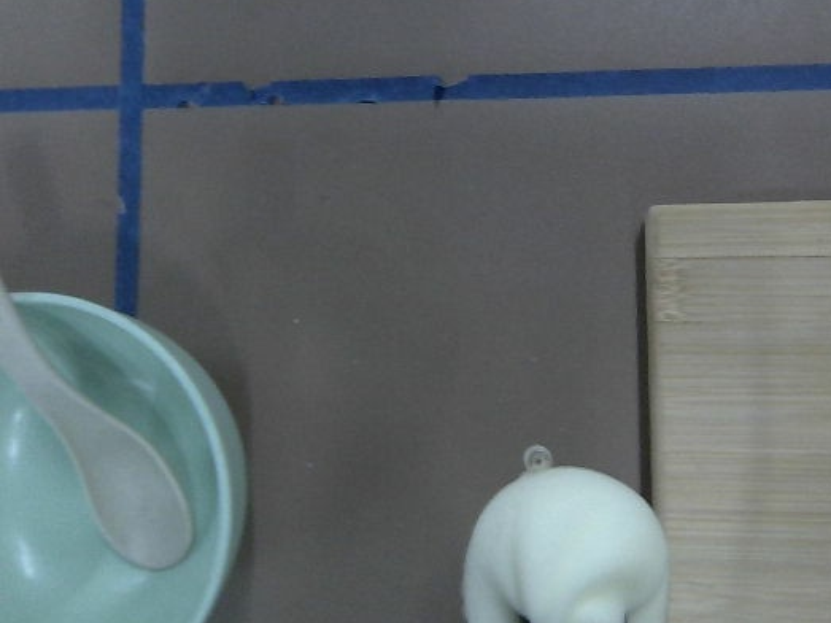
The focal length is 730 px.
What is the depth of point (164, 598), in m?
0.26
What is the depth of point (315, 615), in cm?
28.9
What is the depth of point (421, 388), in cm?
28.9
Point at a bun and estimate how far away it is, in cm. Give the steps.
Location: (568, 552)
Endpoints: (469, 542), (666, 542)
Span in the image = 666 - 469 = 197 px
Actual span: about 4.5 cm
Distance from the camera = focal length * actual span / span in the image = 730 * 4.5 / 197 = 16.7 cm
